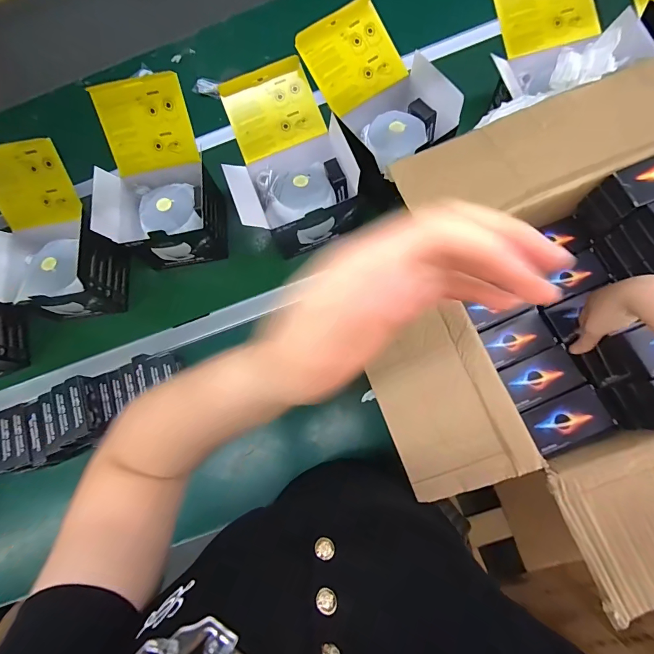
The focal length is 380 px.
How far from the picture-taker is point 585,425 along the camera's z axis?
1.554ft

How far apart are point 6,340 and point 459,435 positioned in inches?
33.46

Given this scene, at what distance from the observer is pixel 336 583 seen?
291 mm

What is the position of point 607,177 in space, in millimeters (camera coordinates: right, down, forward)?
(359, -195, 492)

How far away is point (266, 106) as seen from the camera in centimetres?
66.3

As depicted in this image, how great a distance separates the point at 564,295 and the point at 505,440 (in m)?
0.259

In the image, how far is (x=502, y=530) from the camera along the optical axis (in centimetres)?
116.0

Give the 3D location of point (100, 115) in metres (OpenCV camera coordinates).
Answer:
(-0.397, -0.371, 0.623)

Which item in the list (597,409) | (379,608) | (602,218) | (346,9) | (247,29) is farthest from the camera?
(247,29)

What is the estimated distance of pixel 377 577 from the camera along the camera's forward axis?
0.975 feet

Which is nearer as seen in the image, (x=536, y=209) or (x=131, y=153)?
(x=536, y=209)

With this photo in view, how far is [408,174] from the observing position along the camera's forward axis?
52.0 cm

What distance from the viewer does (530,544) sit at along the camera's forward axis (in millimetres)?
1119

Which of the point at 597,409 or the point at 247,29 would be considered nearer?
the point at 597,409

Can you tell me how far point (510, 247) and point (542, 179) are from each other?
18.23 inches

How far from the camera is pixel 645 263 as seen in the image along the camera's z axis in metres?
0.508

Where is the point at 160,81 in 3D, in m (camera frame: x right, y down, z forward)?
(-0.287, -0.422, 0.613)

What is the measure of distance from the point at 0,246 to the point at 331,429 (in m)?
0.703

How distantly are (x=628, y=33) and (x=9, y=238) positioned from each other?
3.691 ft

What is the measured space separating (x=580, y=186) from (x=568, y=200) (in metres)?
0.022

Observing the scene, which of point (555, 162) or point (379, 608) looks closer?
point (379, 608)

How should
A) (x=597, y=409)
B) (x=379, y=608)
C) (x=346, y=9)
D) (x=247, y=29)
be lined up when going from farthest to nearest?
(x=247, y=29), (x=346, y=9), (x=597, y=409), (x=379, y=608)

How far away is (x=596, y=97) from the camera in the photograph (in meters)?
0.518
